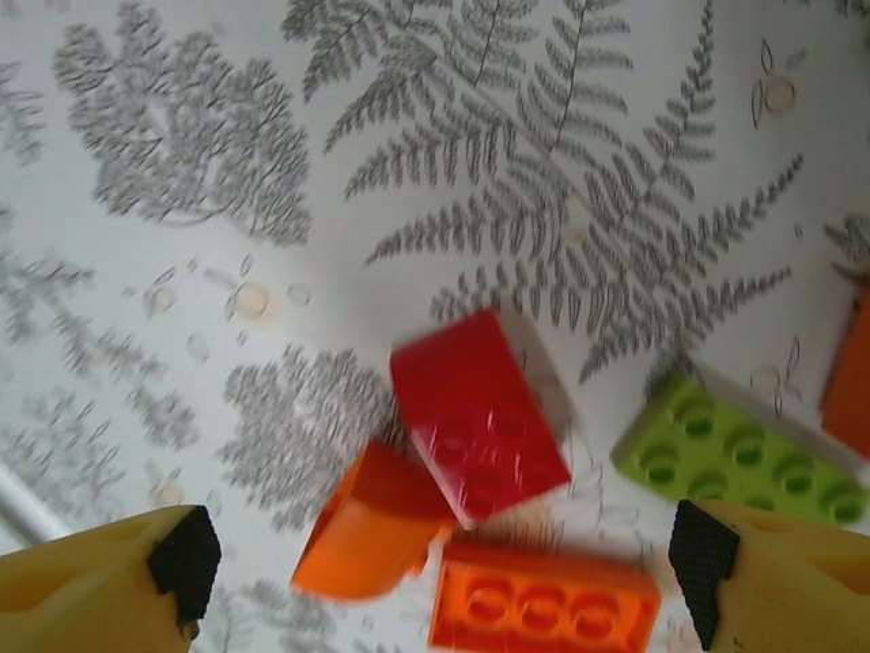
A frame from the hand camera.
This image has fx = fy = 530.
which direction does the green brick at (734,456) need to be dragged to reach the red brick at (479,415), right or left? left
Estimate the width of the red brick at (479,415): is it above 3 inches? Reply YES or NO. NO
